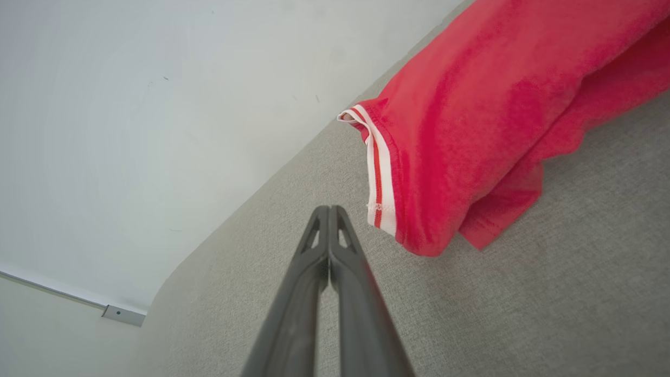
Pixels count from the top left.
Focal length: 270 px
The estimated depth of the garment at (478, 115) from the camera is 5 inches.
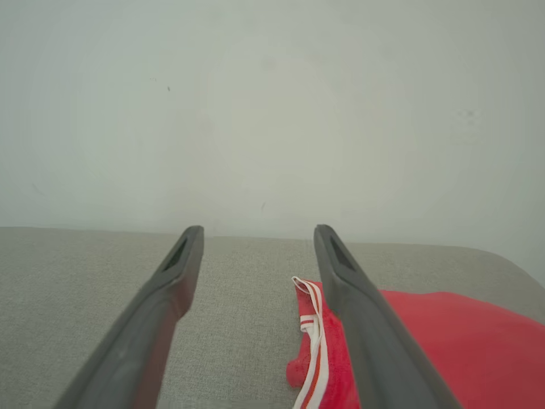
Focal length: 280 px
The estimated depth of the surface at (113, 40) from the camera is 20 inches.
